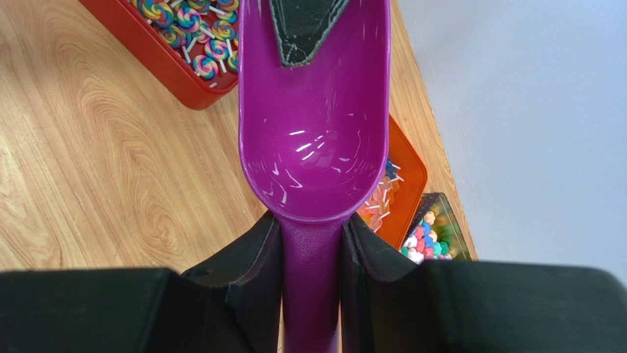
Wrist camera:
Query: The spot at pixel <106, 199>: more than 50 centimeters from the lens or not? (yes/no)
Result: no
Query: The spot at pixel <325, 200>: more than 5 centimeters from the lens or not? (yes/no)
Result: yes
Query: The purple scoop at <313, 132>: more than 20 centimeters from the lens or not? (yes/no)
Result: no
